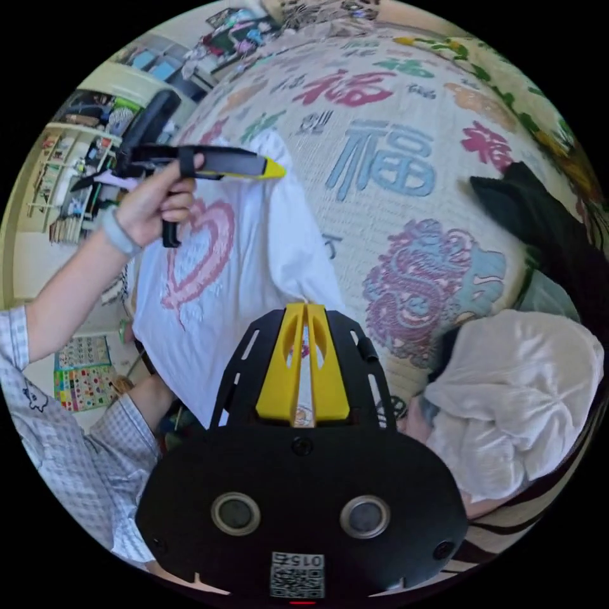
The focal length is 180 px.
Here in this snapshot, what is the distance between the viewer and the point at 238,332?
0.797 ft

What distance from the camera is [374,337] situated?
0.176 metres

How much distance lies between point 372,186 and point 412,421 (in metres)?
0.258

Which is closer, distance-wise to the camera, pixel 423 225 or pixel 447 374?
pixel 447 374

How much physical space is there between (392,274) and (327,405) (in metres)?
0.149

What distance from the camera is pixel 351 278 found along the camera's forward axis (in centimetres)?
18.1

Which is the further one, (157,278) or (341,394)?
(157,278)

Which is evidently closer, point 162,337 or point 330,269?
point 330,269

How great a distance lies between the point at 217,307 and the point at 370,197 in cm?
25.6

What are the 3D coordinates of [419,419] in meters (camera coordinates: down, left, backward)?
(0.110, -0.113, -0.138)

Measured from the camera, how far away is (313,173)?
0.618ft

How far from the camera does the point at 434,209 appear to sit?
0.143 m

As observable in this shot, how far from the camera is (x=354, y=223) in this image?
17.6 cm

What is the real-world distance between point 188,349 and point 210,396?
3.86 inches

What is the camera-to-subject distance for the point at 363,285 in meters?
0.177

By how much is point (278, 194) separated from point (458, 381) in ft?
0.887

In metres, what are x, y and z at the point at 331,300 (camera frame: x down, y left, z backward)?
(-0.010, -0.025, -0.184)

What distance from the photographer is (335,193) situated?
7.11 inches

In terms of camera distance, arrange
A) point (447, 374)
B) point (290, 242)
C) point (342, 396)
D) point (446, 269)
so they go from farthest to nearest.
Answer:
1. point (290, 242)
2. point (446, 269)
3. point (447, 374)
4. point (342, 396)

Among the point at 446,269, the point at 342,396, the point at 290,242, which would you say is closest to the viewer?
the point at 342,396

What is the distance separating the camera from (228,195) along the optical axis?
0.244 m

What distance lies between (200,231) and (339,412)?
348 mm

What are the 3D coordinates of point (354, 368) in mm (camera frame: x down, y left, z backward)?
(26, -21, -74)
